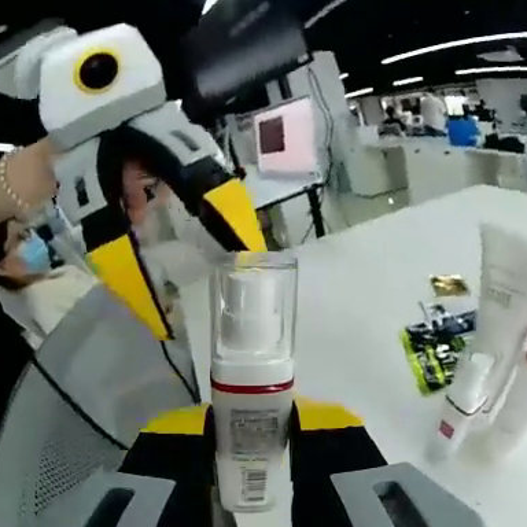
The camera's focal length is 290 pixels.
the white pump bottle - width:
2.7 cm.
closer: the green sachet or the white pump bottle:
The white pump bottle.
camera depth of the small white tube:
14.6 cm.
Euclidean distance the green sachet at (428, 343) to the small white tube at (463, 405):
18.1 cm.
